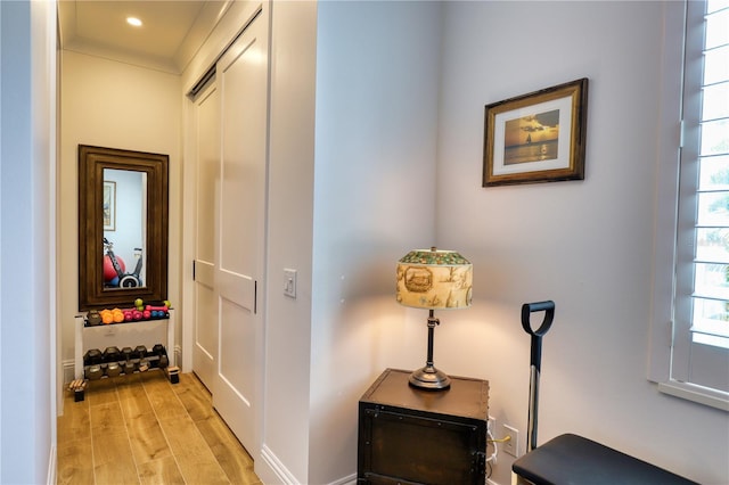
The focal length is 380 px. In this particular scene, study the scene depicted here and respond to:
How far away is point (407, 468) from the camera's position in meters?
1.40

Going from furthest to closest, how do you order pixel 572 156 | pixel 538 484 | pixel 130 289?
1. pixel 130 289
2. pixel 572 156
3. pixel 538 484

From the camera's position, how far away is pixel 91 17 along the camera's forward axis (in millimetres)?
2721

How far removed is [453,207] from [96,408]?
111 inches

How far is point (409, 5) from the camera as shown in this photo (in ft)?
6.15

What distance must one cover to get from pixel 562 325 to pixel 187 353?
3.06 metres

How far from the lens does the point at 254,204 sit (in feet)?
6.81

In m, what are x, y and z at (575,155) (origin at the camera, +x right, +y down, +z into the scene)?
(0.82, -0.34, 1.48)

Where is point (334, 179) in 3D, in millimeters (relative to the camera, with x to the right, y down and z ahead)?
(-128, -269, 1632)

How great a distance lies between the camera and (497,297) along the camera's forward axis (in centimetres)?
177

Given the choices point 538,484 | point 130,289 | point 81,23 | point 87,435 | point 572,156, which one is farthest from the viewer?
point 130,289

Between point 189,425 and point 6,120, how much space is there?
2085mm

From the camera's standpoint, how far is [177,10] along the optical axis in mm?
2609

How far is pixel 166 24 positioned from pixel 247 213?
68.0 inches

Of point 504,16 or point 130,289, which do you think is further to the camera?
point 130,289

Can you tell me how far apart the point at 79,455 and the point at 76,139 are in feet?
7.69

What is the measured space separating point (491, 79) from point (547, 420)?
1522 mm

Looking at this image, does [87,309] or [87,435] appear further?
[87,309]

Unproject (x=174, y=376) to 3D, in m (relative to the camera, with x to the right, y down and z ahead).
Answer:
(-1.56, 1.10, 3.16)

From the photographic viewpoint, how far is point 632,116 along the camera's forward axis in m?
1.34

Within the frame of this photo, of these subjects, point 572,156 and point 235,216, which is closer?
point 572,156

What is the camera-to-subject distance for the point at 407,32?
73.7 inches

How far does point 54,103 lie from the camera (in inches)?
76.6
